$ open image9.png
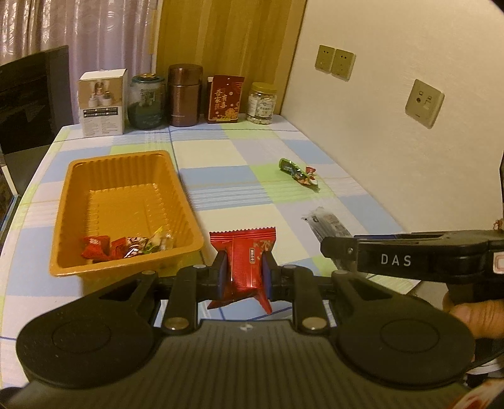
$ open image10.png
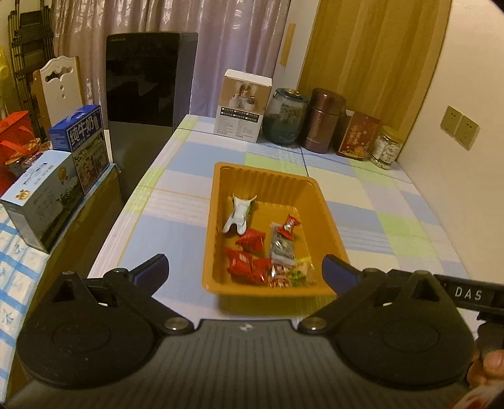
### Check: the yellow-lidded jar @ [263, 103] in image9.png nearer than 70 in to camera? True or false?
True

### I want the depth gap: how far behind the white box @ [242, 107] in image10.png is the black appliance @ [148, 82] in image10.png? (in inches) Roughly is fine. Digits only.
5

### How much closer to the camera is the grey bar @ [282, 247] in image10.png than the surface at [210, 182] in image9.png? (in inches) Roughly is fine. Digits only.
5

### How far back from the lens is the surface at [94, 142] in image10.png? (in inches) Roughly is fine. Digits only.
29

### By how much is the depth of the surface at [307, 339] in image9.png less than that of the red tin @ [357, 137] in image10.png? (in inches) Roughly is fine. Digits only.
25

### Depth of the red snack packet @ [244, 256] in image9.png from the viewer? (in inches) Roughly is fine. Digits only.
6

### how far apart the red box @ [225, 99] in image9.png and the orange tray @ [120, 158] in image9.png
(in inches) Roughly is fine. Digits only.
17

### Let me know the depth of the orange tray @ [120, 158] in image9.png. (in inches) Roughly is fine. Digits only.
16

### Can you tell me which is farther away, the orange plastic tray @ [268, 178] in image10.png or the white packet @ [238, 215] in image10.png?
orange plastic tray

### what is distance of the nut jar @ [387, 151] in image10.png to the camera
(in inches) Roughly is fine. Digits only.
28

